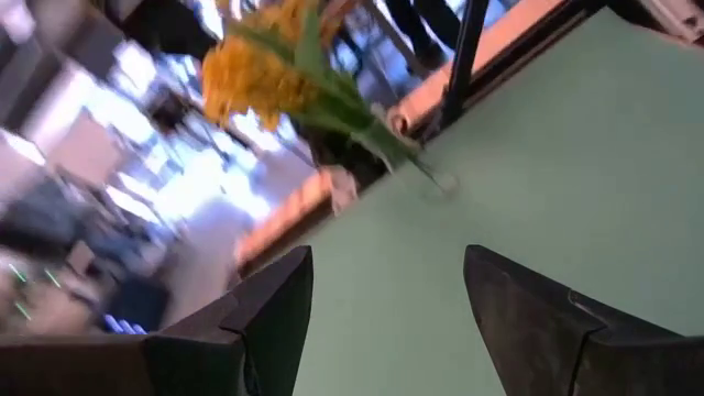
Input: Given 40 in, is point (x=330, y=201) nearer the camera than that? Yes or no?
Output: Yes.
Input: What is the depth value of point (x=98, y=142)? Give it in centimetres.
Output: Maybe 352.8 cm.
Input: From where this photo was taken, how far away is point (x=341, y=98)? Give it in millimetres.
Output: About 328 mm from the camera.
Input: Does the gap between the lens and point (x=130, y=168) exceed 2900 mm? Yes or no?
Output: Yes.
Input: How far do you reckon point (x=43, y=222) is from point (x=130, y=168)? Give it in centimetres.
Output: I get 88.7 cm.
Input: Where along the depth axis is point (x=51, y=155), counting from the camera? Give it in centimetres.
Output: It's roughly 337.3 cm from the lens.
